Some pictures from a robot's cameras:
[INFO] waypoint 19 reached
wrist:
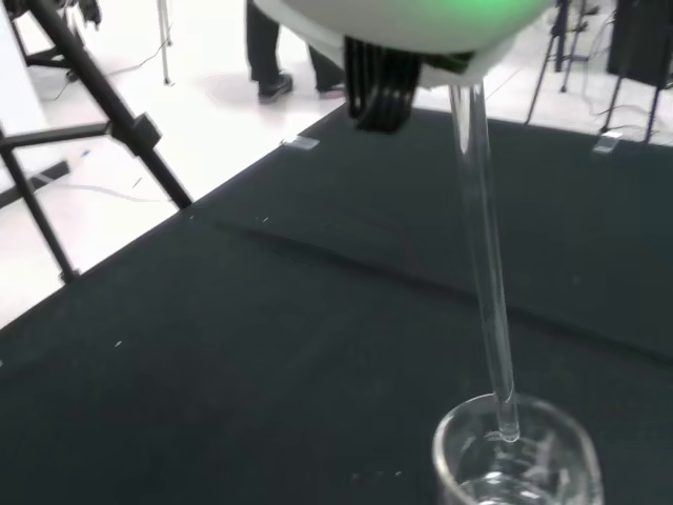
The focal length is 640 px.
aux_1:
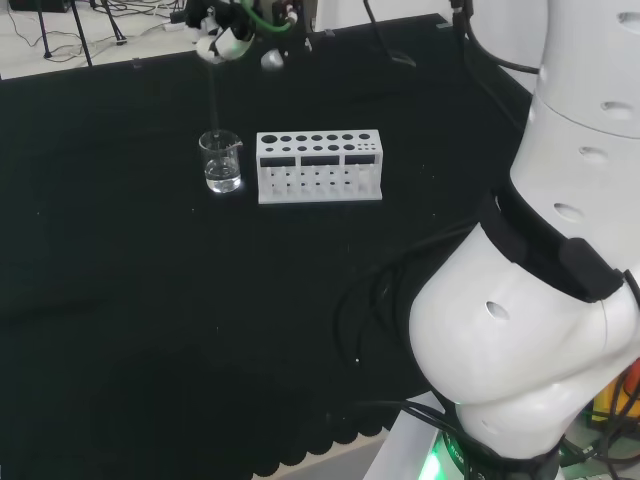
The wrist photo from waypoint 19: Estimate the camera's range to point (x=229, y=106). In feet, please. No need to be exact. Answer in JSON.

{"result_ft": 9}

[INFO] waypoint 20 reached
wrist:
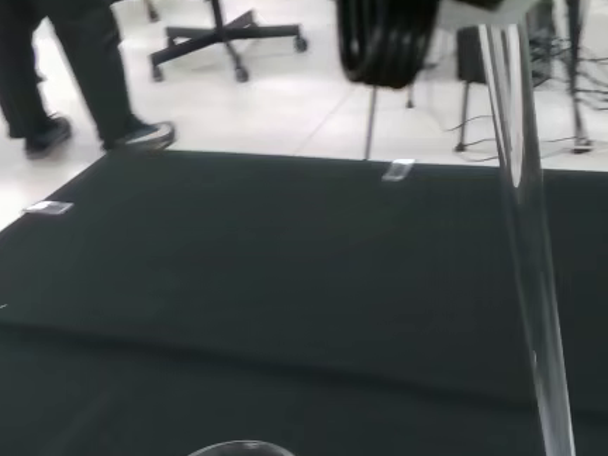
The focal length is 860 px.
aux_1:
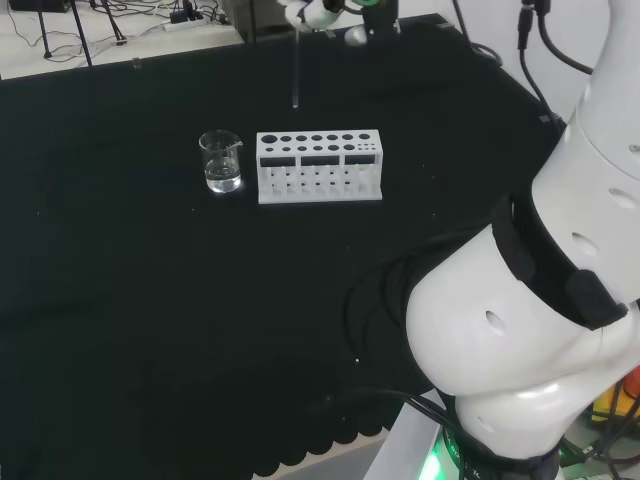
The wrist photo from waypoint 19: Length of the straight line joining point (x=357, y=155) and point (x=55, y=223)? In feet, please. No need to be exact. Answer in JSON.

{"result_ft": 6}

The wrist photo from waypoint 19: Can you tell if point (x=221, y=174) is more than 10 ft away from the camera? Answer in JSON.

{"result": false}

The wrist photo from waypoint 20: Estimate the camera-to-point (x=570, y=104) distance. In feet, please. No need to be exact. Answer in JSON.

{"result_ft": 10}

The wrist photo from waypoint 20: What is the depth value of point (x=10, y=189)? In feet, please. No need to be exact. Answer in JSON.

{"result_ft": 9}

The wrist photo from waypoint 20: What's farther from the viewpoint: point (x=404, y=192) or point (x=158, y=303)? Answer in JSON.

{"result": "point (x=404, y=192)"}

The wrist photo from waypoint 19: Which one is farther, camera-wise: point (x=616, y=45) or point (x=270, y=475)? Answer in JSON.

{"result": "point (x=616, y=45)"}

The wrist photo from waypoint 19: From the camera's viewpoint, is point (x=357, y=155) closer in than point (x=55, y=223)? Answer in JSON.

{"result": true}

